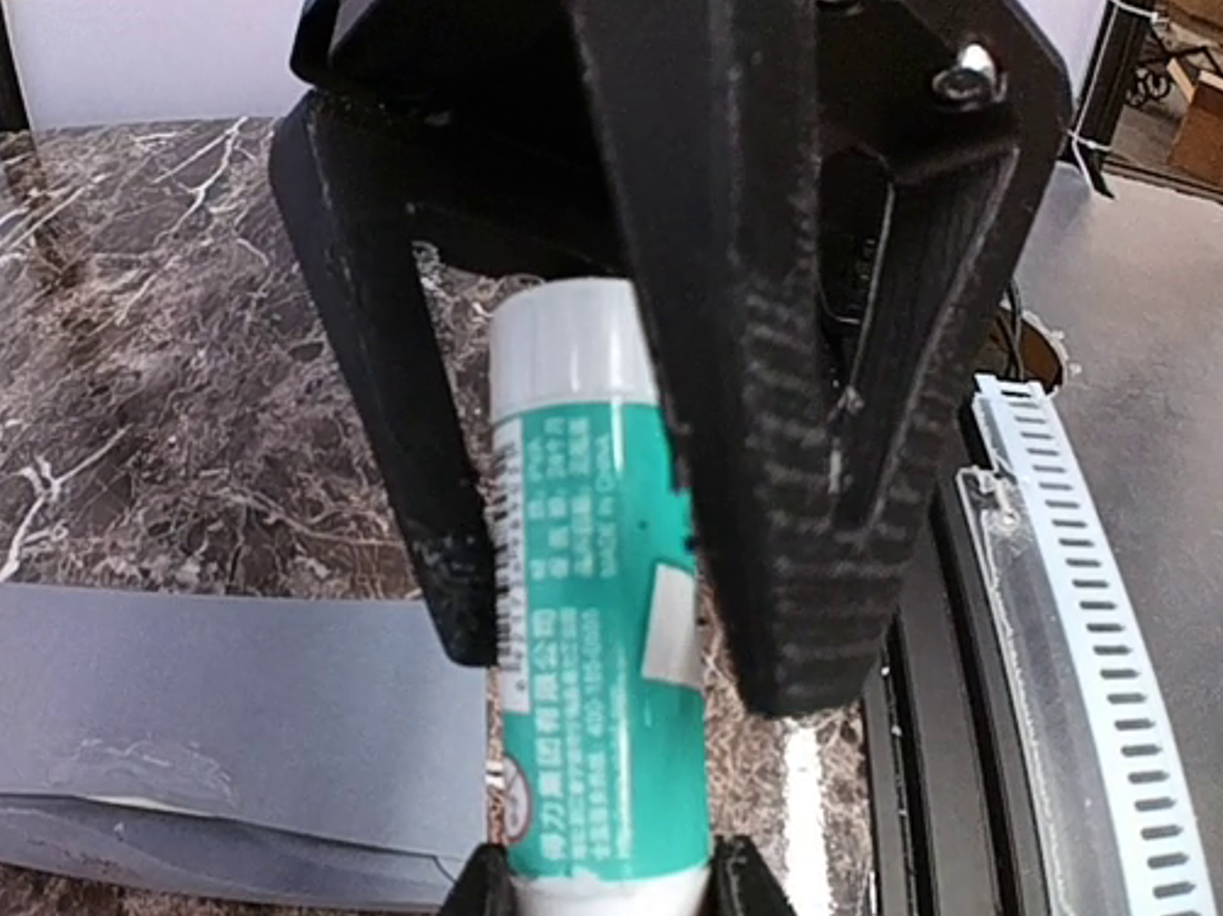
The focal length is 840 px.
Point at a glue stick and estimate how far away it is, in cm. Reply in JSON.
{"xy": [593, 515], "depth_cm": 8.6}
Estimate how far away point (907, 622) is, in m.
0.287
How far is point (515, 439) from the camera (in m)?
0.091
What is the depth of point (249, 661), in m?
0.258
